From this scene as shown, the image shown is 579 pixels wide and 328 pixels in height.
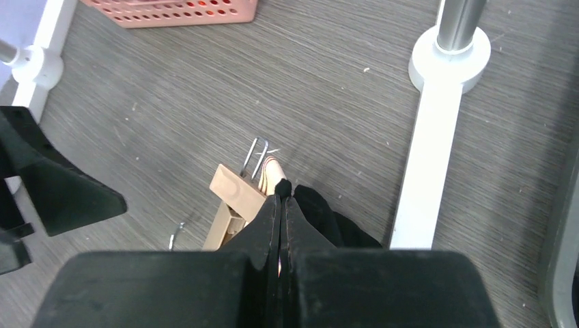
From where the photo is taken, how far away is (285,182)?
150 millimetres

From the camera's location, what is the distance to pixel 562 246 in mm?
162

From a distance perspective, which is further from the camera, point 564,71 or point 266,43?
point 266,43

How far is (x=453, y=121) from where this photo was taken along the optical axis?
23.0 centimetres

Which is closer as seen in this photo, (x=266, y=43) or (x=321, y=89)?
(x=321, y=89)

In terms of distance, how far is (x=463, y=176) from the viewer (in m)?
0.239

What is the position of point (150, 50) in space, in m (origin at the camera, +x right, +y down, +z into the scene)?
(-0.171, -0.147, 0.370)

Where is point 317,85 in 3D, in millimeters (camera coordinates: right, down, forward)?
(31, -82, 294)

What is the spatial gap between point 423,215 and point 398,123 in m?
0.086

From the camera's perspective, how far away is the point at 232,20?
1.090 feet

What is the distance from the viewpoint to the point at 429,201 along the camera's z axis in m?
0.224

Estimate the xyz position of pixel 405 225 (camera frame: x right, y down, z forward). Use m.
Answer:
(0.092, 0.044, 0.226)

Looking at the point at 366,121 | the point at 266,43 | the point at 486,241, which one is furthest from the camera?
the point at 266,43

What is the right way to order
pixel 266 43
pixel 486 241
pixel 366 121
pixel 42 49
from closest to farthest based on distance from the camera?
pixel 486 241 < pixel 366 121 < pixel 266 43 < pixel 42 49

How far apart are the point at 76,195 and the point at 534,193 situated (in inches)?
13.20

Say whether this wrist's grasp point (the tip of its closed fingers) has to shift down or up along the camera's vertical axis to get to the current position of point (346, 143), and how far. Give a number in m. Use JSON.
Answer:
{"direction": "up", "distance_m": 0.041}

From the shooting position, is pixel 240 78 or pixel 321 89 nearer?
pixel 321 89

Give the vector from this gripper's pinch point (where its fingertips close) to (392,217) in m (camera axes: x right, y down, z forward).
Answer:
(0.093, 0.024, 0.099)

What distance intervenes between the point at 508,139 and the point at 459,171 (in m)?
0.045

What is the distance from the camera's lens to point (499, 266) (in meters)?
0.220

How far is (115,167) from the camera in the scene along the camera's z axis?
0.347 m

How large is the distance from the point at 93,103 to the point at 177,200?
0.192 meters

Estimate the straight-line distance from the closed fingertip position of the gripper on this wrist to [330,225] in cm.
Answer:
11.7

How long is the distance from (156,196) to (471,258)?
0.303m

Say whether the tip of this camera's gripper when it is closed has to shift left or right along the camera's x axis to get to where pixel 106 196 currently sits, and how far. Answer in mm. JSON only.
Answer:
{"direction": "left", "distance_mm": 118}

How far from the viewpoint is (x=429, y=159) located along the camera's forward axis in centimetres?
23.1

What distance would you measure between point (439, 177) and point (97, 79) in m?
0.419
